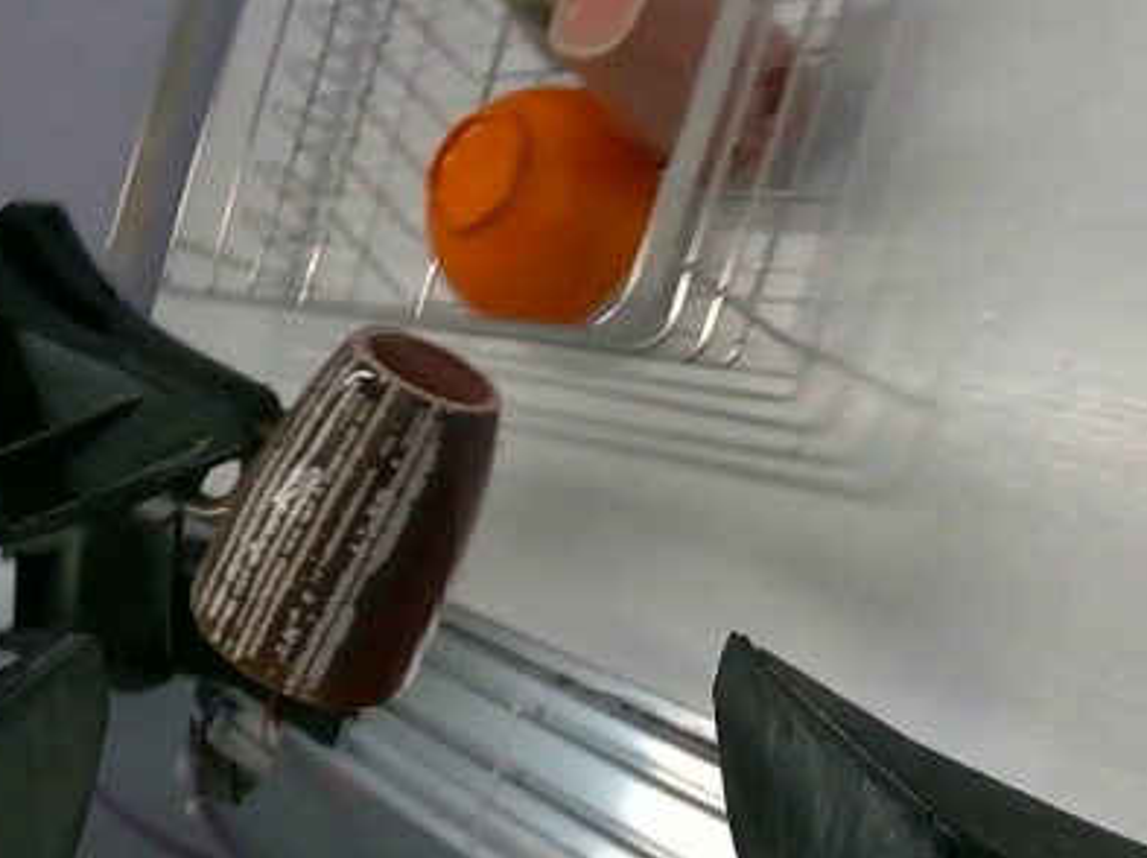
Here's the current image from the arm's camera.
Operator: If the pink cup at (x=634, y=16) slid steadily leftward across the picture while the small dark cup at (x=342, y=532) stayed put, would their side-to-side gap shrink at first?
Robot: yes
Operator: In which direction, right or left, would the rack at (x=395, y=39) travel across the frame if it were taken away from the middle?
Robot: left
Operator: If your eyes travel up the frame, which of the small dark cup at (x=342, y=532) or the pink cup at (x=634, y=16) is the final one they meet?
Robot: the pink cup
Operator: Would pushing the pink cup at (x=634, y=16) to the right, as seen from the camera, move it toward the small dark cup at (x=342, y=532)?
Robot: no
